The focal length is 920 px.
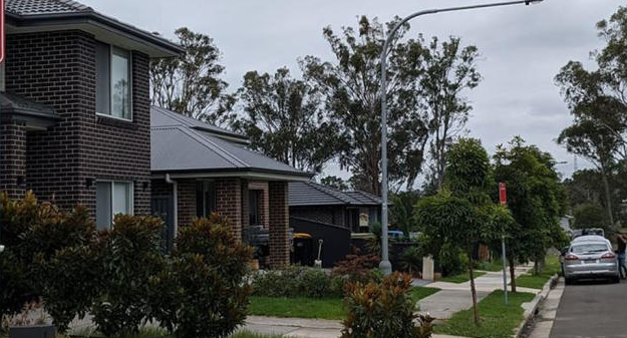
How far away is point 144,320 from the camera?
11936 millimetres

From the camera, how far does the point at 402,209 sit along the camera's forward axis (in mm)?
34281

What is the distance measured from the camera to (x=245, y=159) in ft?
83.3

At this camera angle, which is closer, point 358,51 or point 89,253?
point 89,253

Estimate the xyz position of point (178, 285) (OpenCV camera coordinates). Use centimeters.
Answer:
(-170, 146, 1161)

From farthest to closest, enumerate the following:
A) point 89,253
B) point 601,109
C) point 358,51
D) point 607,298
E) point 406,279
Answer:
1. point 601,109
2. point 358,51
3. point 607,298
4. point 89,253
5. point 406,279

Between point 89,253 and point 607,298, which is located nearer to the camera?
point 89,253

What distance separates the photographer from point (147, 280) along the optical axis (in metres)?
11.5

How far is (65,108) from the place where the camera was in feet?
55.8

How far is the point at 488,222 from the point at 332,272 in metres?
5.08

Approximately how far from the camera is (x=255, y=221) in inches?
1114

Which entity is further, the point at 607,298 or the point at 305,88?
the point at 305,88

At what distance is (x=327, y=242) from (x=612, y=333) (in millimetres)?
17839

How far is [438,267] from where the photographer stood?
96.6ft

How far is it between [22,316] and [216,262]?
2491mm

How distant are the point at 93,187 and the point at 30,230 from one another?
622 cm

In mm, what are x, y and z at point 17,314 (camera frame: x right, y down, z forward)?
(-3518, 1728, 11070)

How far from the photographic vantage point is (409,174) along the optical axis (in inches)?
2195

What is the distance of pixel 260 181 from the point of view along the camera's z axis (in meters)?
26.9

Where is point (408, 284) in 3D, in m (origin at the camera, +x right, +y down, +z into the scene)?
(0.94, 1.14, 9.06)

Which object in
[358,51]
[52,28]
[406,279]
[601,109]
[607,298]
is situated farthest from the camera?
[601,109]

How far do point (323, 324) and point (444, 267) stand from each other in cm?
1390

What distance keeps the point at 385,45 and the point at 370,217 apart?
23.7 m
